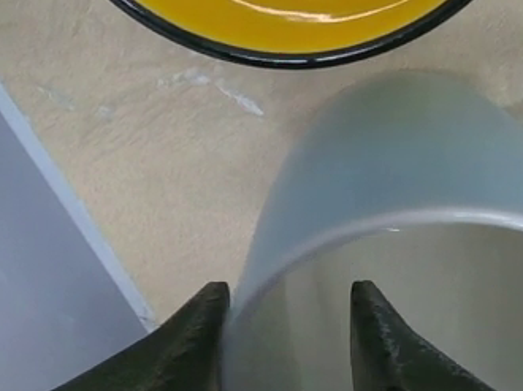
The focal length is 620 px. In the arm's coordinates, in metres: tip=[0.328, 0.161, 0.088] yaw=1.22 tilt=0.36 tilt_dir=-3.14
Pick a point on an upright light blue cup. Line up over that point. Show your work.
Upright light blue cup: pixel (444, 219)
Going straight down, the gripper lands at: (290, 295)
Gap right in the image ≈ 0.031 m
Gap up in the image ≈ 0.044 m
Image right, in the arm's axes = (cos(yaw), sin(yaw)) = (cos(1.22), sin(1.22)) = (0.344, 0.939)
Image up, in the arm's axes = (-sin(yaw), cos(yaw)) = (-0.939, 0.344)
Move = gap right * image right + gap up * image up = 0.031 * (0.344, 0.939) + 0.044 * (-0.939, 0.344) = (-0.031, 0.044) m
New position = tip + move = (0.328, 0.161) + (-0.031, 0.044) = (0.297, 0.205) m
Length of the move = sqrt((-0.031)^2 + 0.044^2) = 0.054 m
Lined up to begin with (within 0.02 m)? 0.054 >= 0.02, so no
